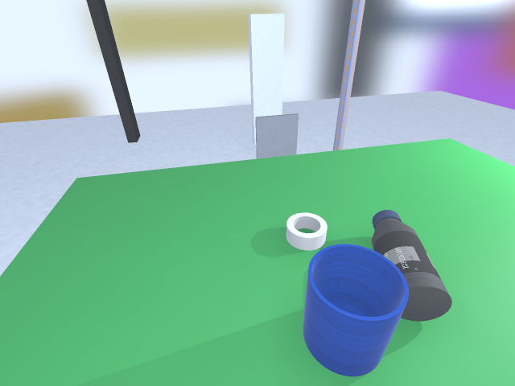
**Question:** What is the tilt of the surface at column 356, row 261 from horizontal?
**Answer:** 90 deg.

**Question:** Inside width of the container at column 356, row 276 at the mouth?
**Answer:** 6.1 centimetres.

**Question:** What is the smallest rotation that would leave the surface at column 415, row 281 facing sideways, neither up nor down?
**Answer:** 69 deg.

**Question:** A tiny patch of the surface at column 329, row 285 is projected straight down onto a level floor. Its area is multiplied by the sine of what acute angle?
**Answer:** 1 deg.

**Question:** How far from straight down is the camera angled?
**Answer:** 58 deg.

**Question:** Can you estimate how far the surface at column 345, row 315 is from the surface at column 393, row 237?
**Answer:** 12.9 centimetres.

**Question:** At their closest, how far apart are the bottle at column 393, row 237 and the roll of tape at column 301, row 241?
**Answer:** 4.8 centimetres.

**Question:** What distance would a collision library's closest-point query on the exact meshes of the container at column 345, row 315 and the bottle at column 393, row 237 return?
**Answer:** 1.2 centimetres.

